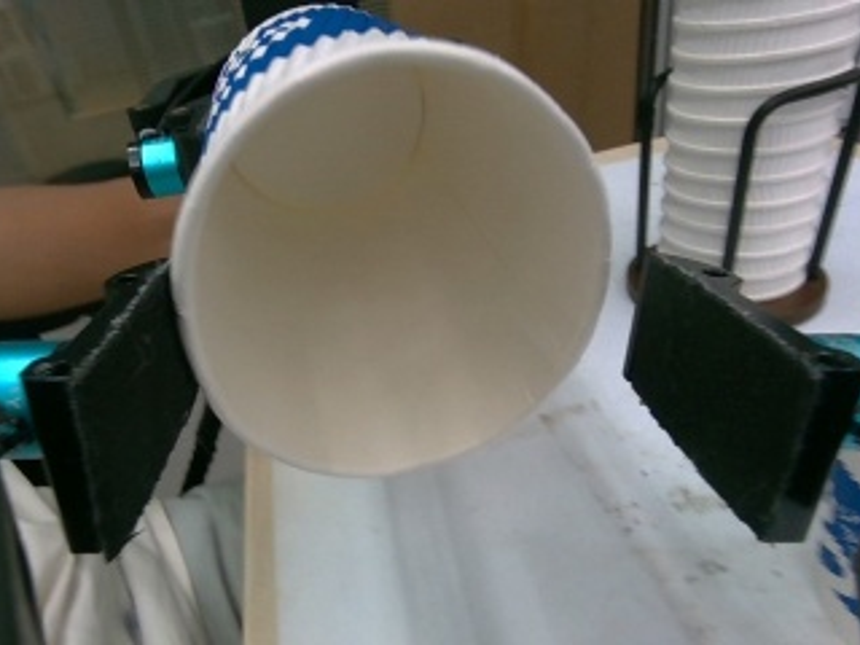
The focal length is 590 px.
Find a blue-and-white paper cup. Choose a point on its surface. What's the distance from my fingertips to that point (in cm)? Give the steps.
Where the fingertips would meet: at (414, 355), depth ≈ 11.2 cm
Blue-and-white paper cup: at (391, 259), depth ≈ 16.0 cm
Ahead = object depth - fingertip depth = 16.0 - 11.2 = 4.8 cm
Right of the fingertips ≈ -0.3 cm
Down from the fingertips ≈ -2.3 cm
Distance = sqrt(ahead^2 + right^2 + down^2) = sqrt(4.8^2 + (-0.3)^2 + (-2.3)^2) = 5.3 cm
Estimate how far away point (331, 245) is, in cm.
16.1
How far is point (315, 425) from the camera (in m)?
0.126
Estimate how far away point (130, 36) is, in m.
1.776
